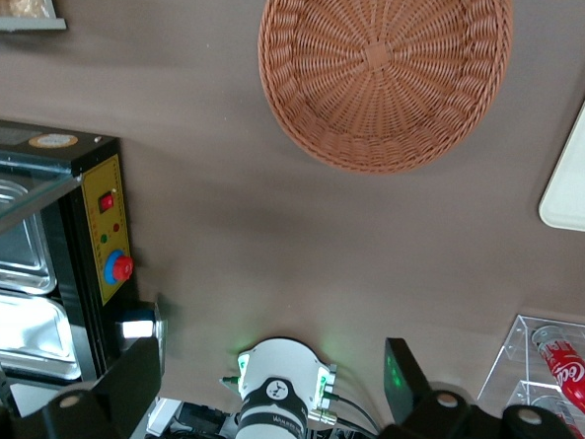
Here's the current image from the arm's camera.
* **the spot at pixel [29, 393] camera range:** 77.0 cm
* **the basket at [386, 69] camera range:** 49.2 cm
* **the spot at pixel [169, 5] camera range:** 50.8 cm
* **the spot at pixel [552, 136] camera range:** 50.9 cm
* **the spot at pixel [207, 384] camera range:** 86.2 cm
